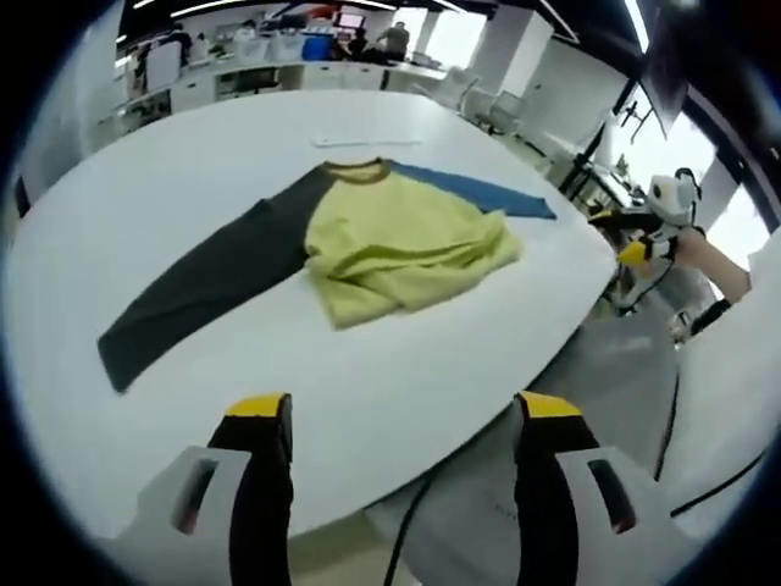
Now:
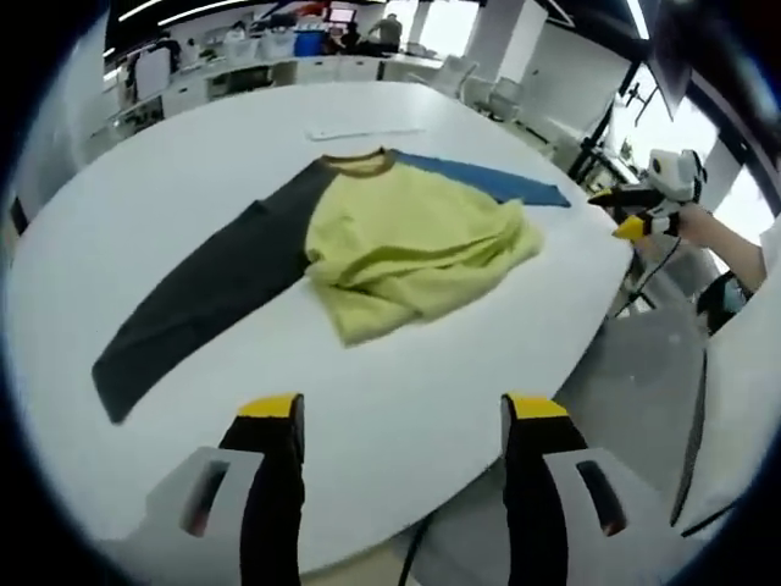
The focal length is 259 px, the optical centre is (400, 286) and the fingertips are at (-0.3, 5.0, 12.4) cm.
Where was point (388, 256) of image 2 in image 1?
[377, 254]
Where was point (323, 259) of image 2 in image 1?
[320, 254]
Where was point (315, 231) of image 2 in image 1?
[314, 229]
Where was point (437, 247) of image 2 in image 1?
[421, 248]
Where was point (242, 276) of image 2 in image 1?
[247, 265]
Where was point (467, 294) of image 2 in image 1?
[447, 291]
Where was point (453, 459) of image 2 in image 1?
[432, 435]
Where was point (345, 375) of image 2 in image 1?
[335, 358]
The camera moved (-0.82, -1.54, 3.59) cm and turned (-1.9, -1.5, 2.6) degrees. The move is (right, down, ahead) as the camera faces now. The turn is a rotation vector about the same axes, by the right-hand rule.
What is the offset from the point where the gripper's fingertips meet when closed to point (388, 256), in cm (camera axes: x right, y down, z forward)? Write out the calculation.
Same point in image 1: (377, 254)
Lens distortion: small
Corrected for the turn = (377, 254) rotated by (1.9, 1.5, -2.6) degrees = (382, 246)
Shift in y = 246 - 256 = -10 px
Pixels from centre = 246 - 286 = -40 px
Depth = (focal length * move down - pixels from centre * move ahead) / shift = (259 * (-1.54) - (-40) * 3.59) / (-10) = (-398.86 - (-143.6)) / (-10) = -255.26 / (-10) = 25.5 cm
Right of the camera = (x - centre x) * depth / focal length = (388 - 400) * 25.5 / 259 = -1.2 cm
Down from the camera = (y - centre y) * depth / focal length = (256 - 286) * 25.5 / 259 = -3.0 cm
Offset = (right, down, depth) - fingertips = (-1.2, -3.0, 25.5) - (-0.3, 5.0, 12.4) = (-0.9, -8.0, 13.1) cm
Between the fingers? no
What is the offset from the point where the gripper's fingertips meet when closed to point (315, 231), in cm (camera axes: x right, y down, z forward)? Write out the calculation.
Same point in image 1: (314, 229)
Lens distortion: small
Corrected for the turn = (314, 229) rotated by (1.9, 1.5, -2.6) degrees = (318, 224)
Shift in y = 224 - 231 = -7 px, too small to triangulate
Estimated depth ~ 28.7 cm
Right of the camera ~ -10.0 cm
Down from the camera ~ -6.5 cm
Offset = (right, down, depth) - fingertips = (-10.0, -6.5, 28.7) - (-0.3, 5.0, 12.4) = (-9.7, -11.5, 16.3) cm
Between the fingers? no
